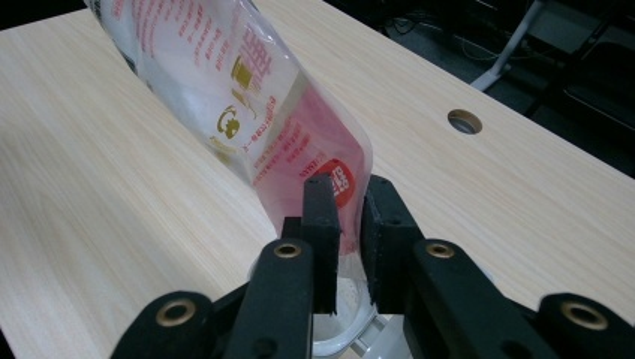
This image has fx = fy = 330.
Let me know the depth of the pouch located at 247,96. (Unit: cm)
13.4
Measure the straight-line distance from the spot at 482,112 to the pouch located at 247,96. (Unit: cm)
43.5
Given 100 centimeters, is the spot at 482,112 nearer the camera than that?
Yes.
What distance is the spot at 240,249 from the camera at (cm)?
30.9
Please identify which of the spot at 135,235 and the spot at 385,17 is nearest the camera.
spot at 135,235
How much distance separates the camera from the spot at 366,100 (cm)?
45.6
